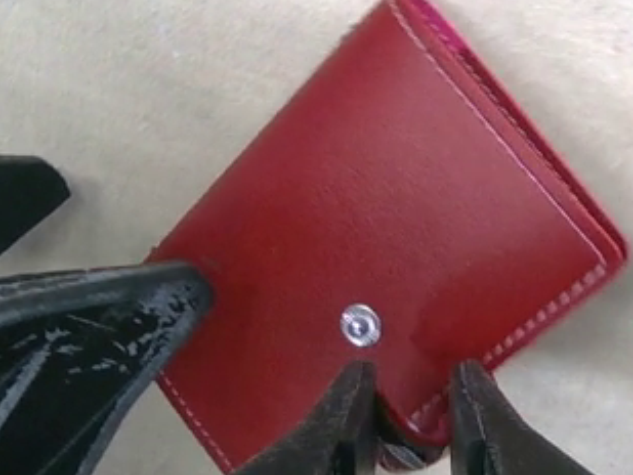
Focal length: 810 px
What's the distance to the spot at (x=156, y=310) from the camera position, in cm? 15.8 centimetres
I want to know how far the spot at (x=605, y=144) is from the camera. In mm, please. 168 millimetres
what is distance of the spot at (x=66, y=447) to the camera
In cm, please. 15.2 centimetres
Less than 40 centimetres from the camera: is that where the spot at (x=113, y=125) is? Yes
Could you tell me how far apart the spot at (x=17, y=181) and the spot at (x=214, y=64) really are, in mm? 55 millimetres
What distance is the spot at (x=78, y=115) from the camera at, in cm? 21.6 centimetres
